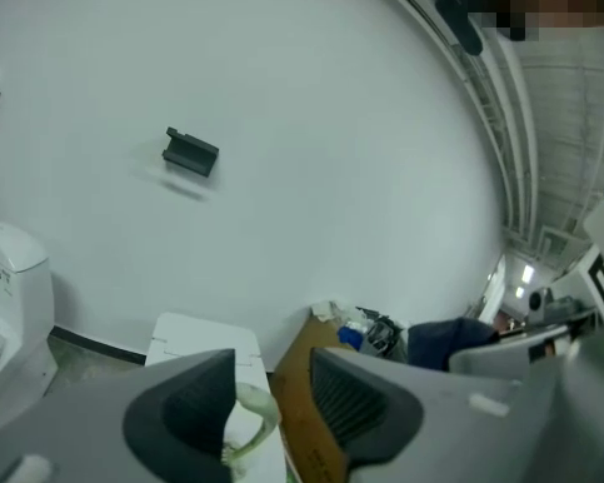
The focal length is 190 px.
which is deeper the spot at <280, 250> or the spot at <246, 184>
The spot at <280, 250>
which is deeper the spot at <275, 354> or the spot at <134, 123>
The spot at <275, 354>
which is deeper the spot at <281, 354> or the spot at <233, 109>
The spot at <281, 354>
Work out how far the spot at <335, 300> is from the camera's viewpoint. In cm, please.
104.2 cm
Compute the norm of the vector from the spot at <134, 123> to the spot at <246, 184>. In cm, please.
47.0 cm
